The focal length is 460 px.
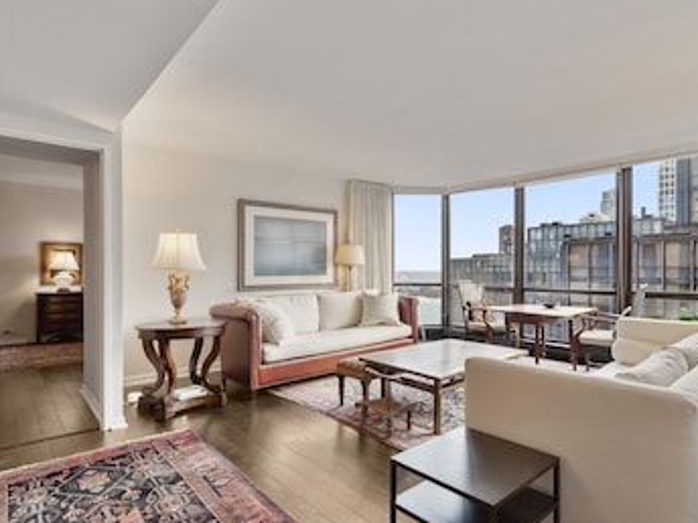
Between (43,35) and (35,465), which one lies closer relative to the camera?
(43,35)

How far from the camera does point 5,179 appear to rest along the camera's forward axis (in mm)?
7173

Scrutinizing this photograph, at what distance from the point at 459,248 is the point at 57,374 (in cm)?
498

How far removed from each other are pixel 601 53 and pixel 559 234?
11.6 ft

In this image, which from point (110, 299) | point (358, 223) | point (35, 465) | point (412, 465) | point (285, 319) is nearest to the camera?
point (412, 465)

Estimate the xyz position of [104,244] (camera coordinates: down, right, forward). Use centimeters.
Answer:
(-11, -168, 365)

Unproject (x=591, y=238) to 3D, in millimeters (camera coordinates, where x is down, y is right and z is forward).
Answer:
(-282, 3004, 5235)

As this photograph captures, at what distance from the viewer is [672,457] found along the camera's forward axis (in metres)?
1.28

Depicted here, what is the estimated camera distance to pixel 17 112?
3.31 meters

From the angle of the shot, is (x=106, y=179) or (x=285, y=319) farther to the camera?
(x=285, y=319)

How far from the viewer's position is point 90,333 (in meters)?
4.20

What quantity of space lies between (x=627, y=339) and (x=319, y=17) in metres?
3.00

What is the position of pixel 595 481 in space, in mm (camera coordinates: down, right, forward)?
(775, 878, 1484)

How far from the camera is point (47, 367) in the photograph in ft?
18.4

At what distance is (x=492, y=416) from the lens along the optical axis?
182 centimetres

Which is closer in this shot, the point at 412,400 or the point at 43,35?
the point at 43,35

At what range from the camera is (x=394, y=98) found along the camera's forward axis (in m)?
3.30

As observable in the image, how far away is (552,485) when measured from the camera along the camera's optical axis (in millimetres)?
1618

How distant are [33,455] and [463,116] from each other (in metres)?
3.68

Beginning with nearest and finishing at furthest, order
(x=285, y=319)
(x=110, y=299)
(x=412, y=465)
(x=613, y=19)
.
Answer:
(x=412, y=465)
(x=613, y=19)
(x=110, y=299)
(x=285, y=319)

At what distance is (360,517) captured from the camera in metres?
2.12

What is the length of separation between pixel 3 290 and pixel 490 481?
7.60m

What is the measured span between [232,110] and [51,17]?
1649 mm
